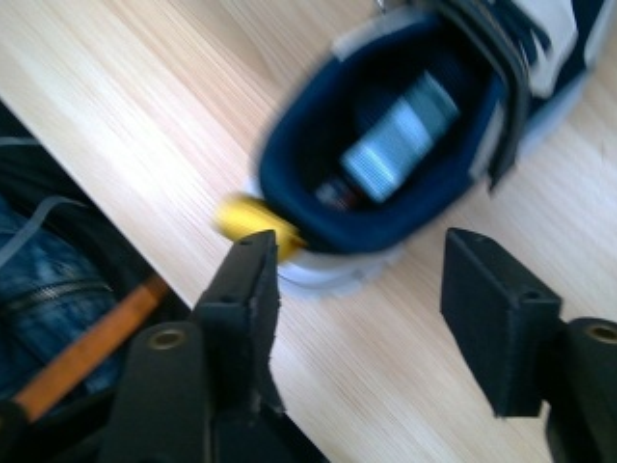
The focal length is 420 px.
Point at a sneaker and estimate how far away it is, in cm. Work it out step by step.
Location: (446, 85)
Endpoints: (363, 27), (478, 180)
Size in pixels = √((478 − 363)² + (180 − 27)²) = 191 px
Physical size ≈ 7.3 cm
Distance = focal length × physical size / size in pixels = 420 × 7.3 / 191 = 16.1 cm
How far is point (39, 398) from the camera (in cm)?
23.6
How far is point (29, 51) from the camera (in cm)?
24.9
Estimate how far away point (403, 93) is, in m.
0.18
